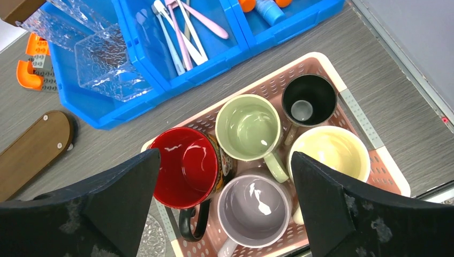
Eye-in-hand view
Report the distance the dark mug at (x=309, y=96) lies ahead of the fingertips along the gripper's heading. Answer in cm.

Roughly 17.6 cm.

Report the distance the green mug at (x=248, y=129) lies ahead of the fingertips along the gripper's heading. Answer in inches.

Roughly 6.4 in.

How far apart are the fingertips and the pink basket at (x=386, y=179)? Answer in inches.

Roughly 9.1 in.

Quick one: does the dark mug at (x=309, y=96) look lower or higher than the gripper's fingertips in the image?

Higher.

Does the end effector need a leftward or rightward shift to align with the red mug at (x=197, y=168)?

Left.

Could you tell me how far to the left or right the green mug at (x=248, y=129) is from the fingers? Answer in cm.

3.6 cm to the right.

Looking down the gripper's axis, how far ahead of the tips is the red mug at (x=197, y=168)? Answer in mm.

Roughly 118 mm.

